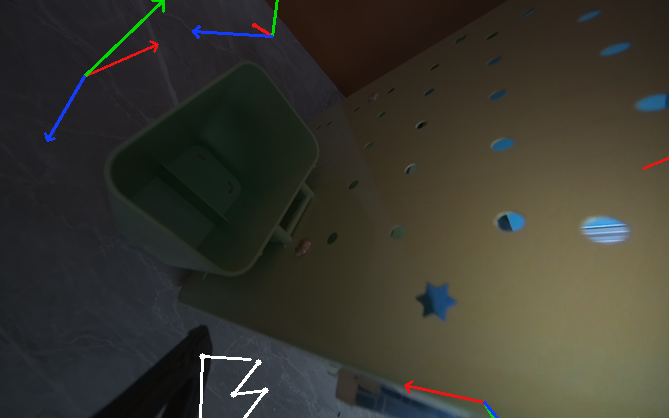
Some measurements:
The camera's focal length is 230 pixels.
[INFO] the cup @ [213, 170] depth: 19.3 cm.
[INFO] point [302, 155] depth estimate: 14.5 cm.
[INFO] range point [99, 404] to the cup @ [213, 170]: 15.1 cm.
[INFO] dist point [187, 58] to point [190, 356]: 22.0 cm.
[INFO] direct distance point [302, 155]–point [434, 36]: 26.4 cm.
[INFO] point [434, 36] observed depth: 28.8 cm.
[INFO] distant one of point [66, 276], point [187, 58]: Point [187, 58].
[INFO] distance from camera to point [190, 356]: 7.8 cm.
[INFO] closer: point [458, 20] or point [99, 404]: Point [99, 404].
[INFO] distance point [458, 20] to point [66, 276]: 40.8 cm.
